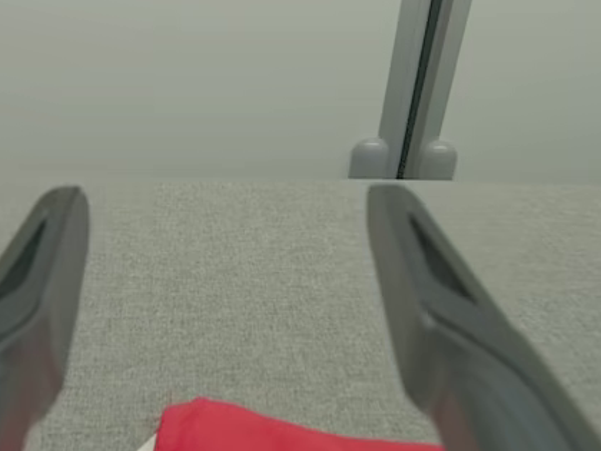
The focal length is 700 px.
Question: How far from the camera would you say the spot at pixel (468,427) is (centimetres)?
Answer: 7.6 cm

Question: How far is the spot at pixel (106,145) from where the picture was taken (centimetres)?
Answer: 73.6 cm

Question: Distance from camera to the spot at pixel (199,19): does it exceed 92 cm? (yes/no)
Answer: no

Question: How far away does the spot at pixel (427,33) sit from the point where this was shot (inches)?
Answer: 28.7 in

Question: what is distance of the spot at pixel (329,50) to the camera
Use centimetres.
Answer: 70.7 cm

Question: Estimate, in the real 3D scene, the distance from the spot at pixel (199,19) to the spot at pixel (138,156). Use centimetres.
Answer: 16.7 cm

